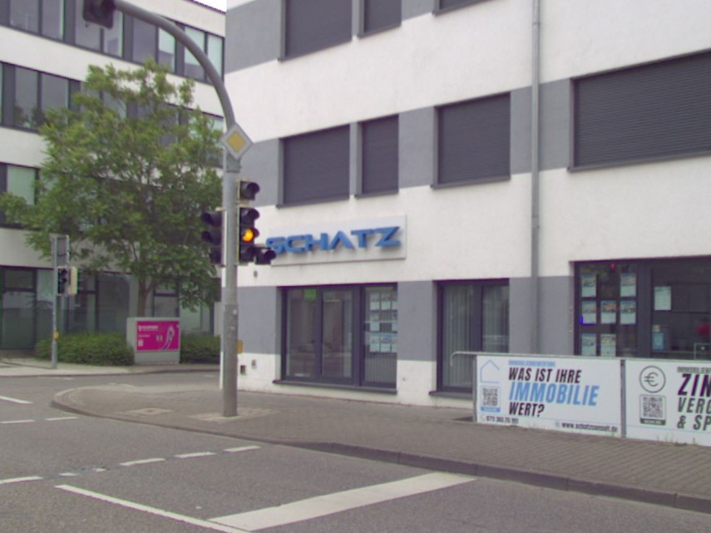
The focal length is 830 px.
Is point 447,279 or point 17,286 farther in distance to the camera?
point 17,286

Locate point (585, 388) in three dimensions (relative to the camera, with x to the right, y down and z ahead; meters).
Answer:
(2.78, 1.44, 9.97)

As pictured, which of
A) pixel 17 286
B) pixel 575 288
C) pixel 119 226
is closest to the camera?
pixel 575 288

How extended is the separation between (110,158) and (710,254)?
73.1 feet

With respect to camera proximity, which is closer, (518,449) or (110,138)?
(518,449)

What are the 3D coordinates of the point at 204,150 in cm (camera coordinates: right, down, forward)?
(-546, -410, 3026)

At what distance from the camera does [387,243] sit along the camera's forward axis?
13609 mm

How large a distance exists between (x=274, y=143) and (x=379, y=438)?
7.00 metres

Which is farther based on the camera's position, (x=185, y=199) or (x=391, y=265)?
(x=185, y=199)

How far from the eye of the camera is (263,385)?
1567 centimetres

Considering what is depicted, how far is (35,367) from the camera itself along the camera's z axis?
31.4 meters

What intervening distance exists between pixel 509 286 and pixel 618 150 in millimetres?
2405

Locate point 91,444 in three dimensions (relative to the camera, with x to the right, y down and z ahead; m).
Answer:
(-3.56, 2.34, 11.10)

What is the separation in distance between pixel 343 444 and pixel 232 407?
206 inches

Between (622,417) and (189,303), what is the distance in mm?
22723

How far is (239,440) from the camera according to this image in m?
11.3

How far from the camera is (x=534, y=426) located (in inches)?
408

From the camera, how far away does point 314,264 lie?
48.9 ft

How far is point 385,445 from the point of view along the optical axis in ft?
33.8

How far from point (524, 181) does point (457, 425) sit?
11.9 feet

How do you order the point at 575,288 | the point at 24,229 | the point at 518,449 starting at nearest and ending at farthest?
1. the point at 518,449
2. the point at 575,288
3. the point at 24,229

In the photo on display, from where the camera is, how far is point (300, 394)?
15201mm

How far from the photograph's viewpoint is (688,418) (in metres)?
9.13
